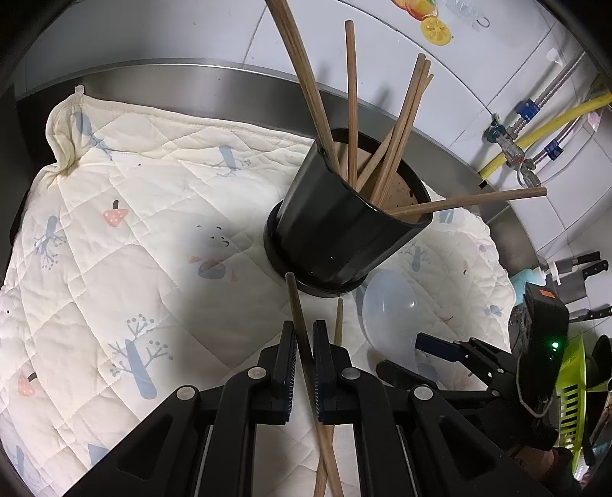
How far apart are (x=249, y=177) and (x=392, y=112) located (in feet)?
0.67

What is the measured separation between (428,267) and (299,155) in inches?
9.07

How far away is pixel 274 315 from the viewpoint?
188mm

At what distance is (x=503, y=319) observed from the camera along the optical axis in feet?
1.11

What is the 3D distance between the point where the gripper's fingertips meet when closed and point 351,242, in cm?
6.1

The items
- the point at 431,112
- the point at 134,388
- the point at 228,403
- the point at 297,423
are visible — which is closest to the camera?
the point at 228,403

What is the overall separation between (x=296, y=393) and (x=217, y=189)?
204 mm

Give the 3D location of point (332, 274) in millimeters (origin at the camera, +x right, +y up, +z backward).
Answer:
(21, -7, -187)

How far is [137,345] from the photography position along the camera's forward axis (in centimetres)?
13.2

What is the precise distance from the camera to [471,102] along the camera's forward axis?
0.22 meters

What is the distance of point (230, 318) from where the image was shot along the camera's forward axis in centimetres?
17.2

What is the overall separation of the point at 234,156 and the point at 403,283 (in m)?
0.25

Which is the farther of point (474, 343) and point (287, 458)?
point (474, 343)

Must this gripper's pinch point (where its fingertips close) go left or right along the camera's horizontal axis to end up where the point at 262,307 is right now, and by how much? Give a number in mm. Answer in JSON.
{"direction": "left", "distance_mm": 36}

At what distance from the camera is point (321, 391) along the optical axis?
7.3cm

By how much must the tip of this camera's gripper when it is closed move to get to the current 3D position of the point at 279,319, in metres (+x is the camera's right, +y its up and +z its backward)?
(-0.022, -0.010, -0.058)

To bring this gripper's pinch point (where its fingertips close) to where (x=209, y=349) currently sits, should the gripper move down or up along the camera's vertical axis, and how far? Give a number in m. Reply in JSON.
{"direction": "down", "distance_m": 0.027}

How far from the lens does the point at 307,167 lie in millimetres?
146

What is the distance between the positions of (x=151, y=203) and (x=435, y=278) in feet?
1.17

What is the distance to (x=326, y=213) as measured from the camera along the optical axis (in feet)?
0.47

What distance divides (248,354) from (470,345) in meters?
0.22

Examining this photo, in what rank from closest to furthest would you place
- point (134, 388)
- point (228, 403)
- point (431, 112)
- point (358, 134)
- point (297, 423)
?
point (228, 403) < point (134, 388) < point (297, 423) < point (358, 134) < point (431, 112)

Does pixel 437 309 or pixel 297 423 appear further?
pixel 437 309

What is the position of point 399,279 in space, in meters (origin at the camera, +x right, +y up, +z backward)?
(0.111, -0.017, -0.267)

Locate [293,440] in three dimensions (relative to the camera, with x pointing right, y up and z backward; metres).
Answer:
(-0.010, -0.134, -0.143)

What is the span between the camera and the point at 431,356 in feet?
0.76

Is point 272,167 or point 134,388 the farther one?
point 272,167
